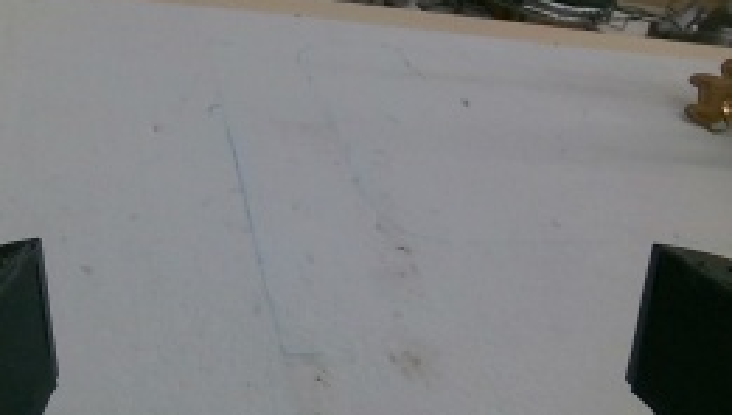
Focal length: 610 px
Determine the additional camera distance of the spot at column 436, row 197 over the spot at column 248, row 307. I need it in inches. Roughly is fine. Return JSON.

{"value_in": 3}

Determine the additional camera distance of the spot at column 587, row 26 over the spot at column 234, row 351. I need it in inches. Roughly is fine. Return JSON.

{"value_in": 43}

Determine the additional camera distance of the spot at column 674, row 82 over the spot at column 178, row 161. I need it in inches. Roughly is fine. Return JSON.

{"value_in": 9}

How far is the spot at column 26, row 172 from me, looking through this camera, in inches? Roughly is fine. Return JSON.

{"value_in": 9}

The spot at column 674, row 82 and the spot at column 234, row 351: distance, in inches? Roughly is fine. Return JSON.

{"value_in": 16}

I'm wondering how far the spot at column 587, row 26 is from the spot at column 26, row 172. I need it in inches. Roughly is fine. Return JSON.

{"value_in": 49}

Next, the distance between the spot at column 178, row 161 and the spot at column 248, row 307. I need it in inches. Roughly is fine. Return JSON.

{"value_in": 3}

